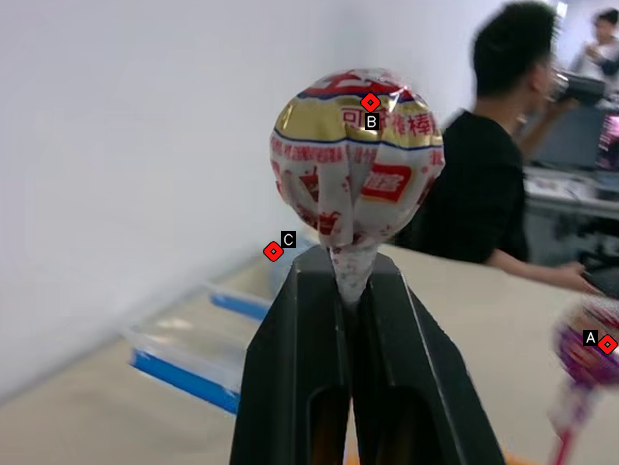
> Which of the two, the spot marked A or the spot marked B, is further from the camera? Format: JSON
{"result": "spot marked A"}
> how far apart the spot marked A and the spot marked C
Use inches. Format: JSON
{"result_in": 23.3}
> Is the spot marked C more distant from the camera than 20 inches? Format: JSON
{"result": true}
